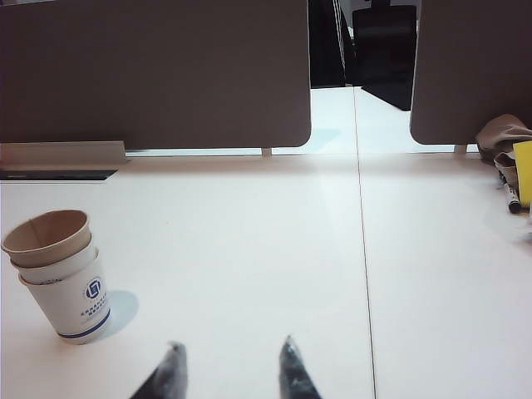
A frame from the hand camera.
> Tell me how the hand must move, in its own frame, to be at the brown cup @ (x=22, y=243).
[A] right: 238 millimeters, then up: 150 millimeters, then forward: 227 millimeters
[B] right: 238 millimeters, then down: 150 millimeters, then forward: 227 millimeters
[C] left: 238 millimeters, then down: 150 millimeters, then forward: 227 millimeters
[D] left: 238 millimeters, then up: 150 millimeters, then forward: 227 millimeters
[C]
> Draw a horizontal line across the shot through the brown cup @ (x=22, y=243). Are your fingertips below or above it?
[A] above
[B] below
[B]
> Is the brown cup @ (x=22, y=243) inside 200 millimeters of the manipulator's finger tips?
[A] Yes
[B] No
[B]
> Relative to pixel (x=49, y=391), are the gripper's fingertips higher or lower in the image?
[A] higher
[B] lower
[A]
